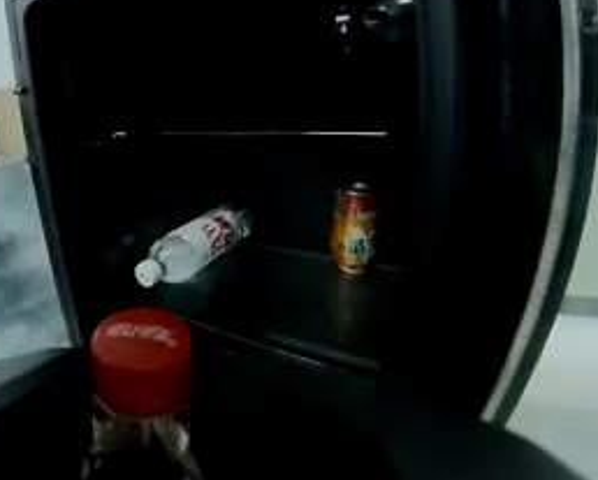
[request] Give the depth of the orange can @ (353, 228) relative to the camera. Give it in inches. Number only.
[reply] 18.0
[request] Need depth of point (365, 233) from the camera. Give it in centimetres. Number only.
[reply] 45.9
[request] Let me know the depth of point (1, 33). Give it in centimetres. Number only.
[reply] 63.3
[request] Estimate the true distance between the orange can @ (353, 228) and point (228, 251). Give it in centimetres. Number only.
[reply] 20.2
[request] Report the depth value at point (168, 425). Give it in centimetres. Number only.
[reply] 9.5
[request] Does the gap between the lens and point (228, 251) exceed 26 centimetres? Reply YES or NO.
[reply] YES.
